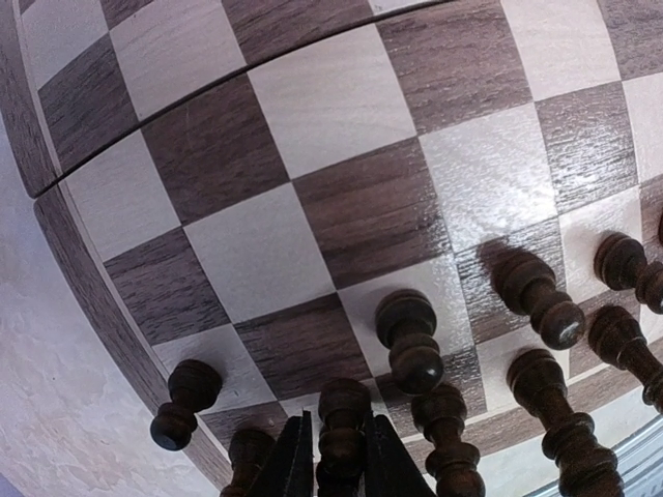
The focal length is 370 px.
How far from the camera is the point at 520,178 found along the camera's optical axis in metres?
0.080

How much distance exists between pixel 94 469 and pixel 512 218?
0.269 metres

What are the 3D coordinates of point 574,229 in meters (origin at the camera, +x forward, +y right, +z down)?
(0.084, 0.065, -0.005)

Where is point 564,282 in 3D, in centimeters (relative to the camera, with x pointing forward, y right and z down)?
(8.9, 6.5, 0.9)

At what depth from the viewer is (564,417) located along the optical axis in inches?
2.87

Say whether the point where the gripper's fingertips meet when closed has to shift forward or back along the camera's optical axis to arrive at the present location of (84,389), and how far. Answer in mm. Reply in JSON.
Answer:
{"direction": "forward", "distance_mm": 53}

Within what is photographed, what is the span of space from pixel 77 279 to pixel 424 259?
0.103 metres

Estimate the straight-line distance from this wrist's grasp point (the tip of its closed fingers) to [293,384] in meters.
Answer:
0.019

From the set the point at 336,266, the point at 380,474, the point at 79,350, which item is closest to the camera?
the point at 380,474

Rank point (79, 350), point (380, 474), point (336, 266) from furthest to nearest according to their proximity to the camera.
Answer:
point (79, 350) > point (336, 266) > point (380, 474)

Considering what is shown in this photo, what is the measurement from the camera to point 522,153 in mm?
78

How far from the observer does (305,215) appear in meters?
0.086

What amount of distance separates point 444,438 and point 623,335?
0.201ft

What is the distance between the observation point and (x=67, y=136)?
0.081m

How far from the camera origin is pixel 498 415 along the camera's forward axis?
10.7 centimetres

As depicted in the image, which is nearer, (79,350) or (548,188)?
(548,188)

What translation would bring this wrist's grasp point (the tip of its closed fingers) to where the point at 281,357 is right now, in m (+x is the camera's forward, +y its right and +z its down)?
(0.006, -0.016, -0.020)

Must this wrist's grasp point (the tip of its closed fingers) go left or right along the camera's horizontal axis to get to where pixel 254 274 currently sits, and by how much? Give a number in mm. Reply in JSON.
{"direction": "left", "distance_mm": 21}

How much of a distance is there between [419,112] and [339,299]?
5.0 centimetres

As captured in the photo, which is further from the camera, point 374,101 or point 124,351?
point 124,351

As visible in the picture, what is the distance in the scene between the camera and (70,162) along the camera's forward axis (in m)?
0.083

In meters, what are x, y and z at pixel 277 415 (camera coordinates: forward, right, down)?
(0.109, -0.018, 0.054)

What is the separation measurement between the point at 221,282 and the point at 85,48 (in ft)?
0.250

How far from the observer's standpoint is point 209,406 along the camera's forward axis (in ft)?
0.324

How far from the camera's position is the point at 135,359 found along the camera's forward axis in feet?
0.342

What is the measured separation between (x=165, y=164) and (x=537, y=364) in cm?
11.6
